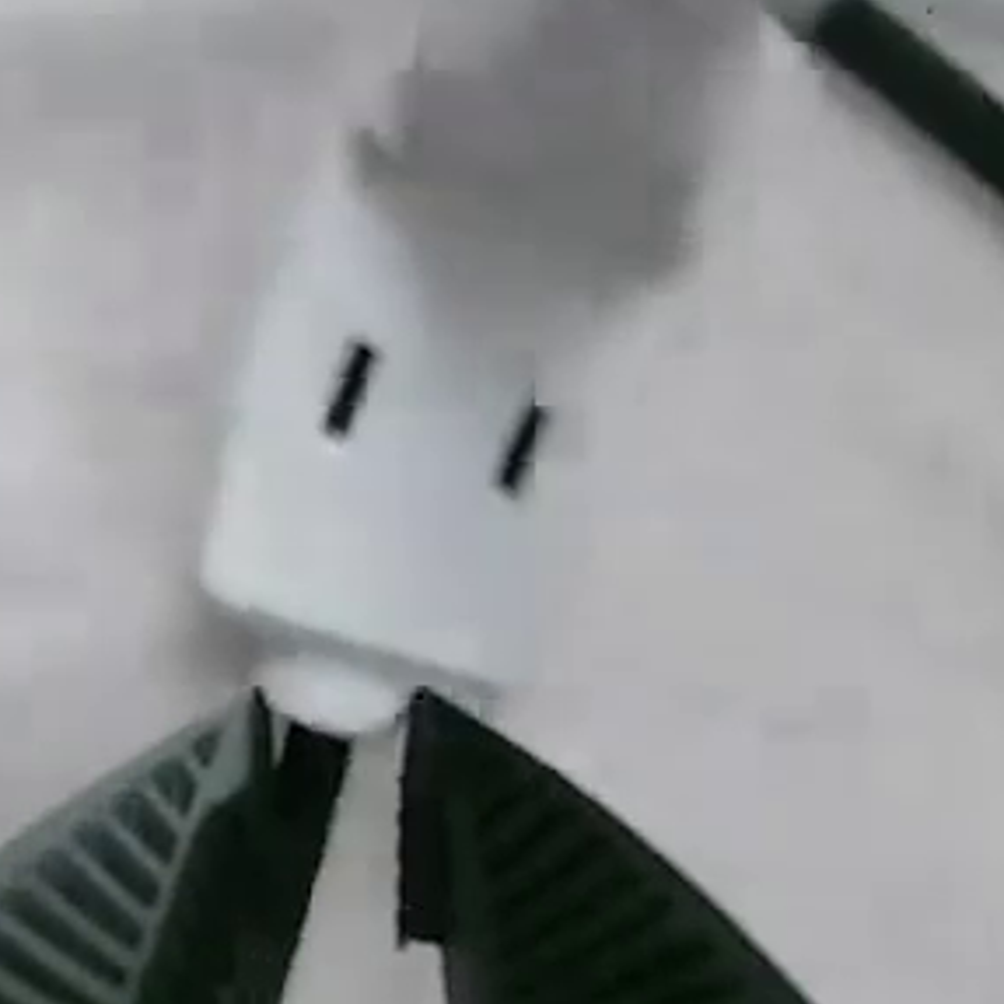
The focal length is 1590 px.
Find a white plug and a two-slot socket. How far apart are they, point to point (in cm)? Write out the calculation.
White plug: pixel (463, 253), depth ≈ 11.2 cm
Two-slot socket: pixel (355, 372), depth ≈ 11.6 cm
Offset across the image ≈ 1.1 cm
Depth offset = 11.6 − 11.2 = 0.4 cm
Straight-line distance = √(offset across the image² + depth offset²) = √(1.1² + 0.4²) = 1.2 cm
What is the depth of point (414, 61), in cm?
11.1
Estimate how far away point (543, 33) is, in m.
0.109
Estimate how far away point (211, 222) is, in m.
0.116
